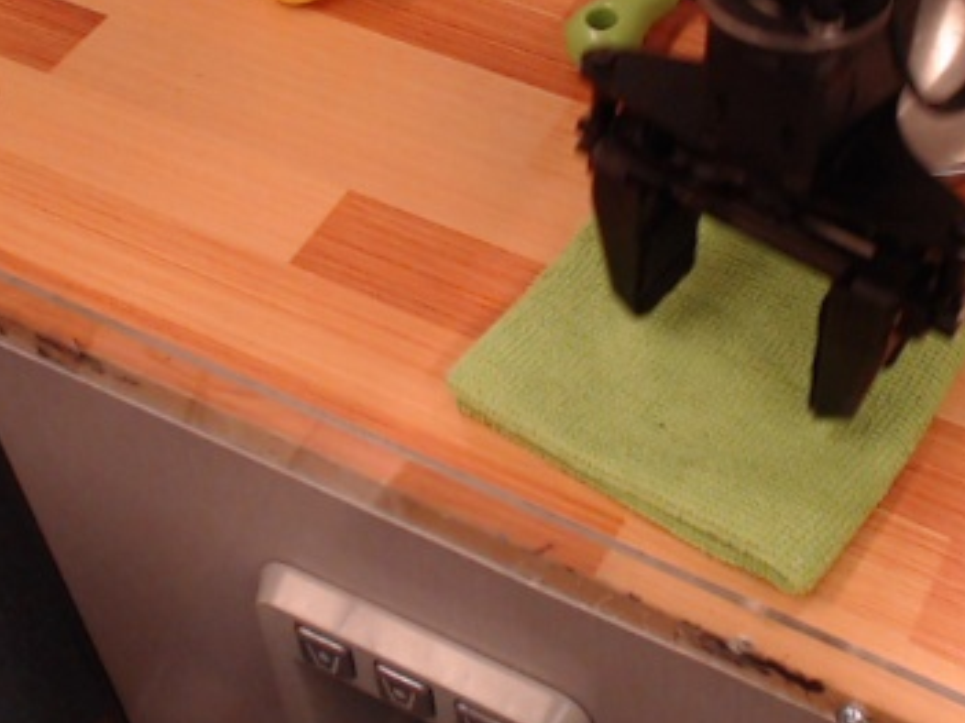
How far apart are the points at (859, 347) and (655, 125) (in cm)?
6.9
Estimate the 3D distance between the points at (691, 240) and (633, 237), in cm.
3.2
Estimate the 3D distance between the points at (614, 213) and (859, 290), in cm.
6.6
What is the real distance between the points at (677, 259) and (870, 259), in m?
0.073
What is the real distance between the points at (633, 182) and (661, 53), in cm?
3.1
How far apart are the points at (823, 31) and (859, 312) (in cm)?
7.0
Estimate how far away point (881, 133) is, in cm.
37.3
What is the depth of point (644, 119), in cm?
39.2
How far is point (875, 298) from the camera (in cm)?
35.9
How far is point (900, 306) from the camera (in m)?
0.364
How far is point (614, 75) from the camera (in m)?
0.387
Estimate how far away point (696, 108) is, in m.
0.379
